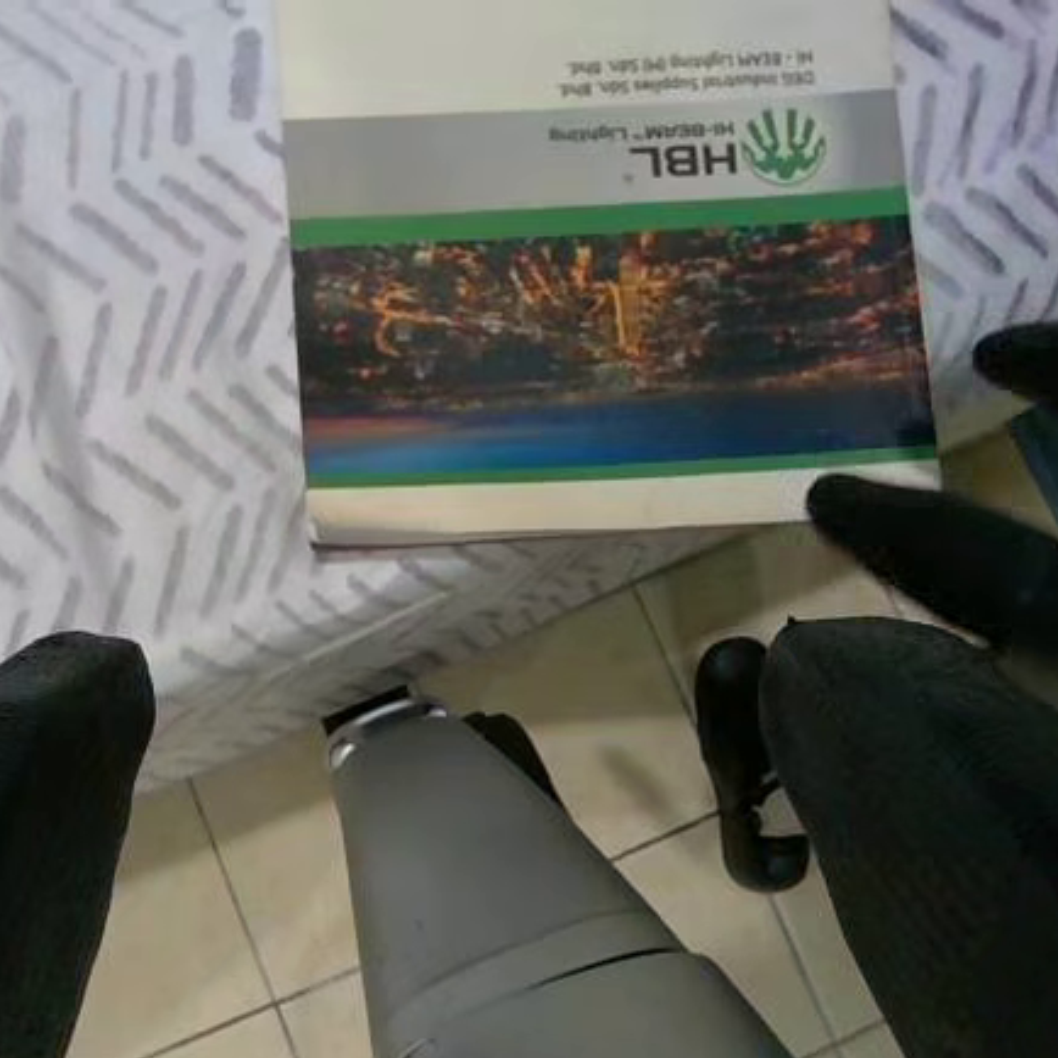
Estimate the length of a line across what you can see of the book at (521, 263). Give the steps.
True size: about 19.2 cm
Opposite edges: (295, 276), (913, 241)
Size in the image = sqrt((913 - 295)^2 + (276 - 241)^2) = 619 px
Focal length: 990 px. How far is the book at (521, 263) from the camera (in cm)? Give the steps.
Depth = focal length * true size / size in the image = 990 * 19.2 / 619 = 30.7 cm
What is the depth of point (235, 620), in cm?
30.4
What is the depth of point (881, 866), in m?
0.08
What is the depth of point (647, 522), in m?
0.30
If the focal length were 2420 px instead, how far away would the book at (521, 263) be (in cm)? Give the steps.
Depth = focal length * true size / size in the image = 2420 * 19.2 / 619 = 75.1 cm
